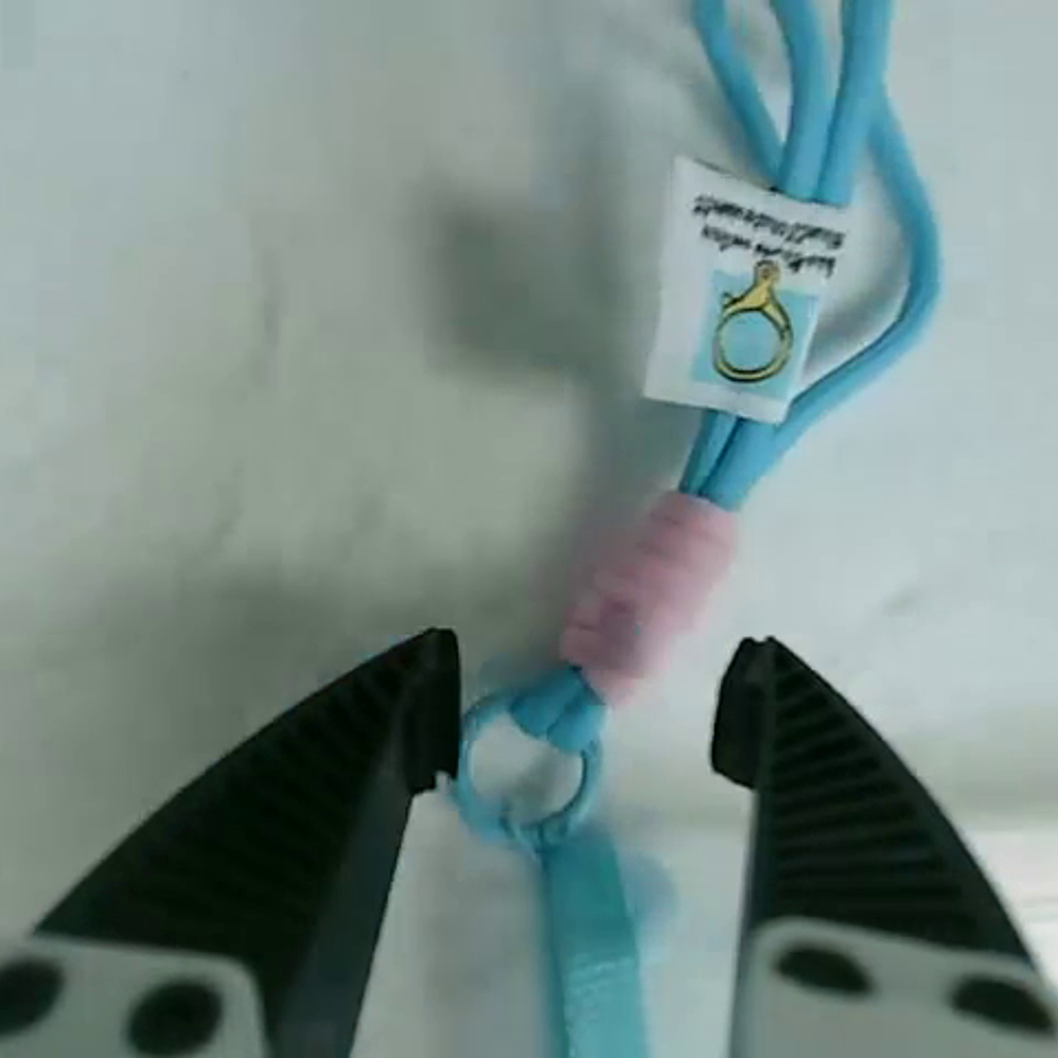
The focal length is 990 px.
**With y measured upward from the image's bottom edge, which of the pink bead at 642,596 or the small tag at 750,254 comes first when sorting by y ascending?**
the pink bead

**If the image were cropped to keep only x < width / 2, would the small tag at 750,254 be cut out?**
yes

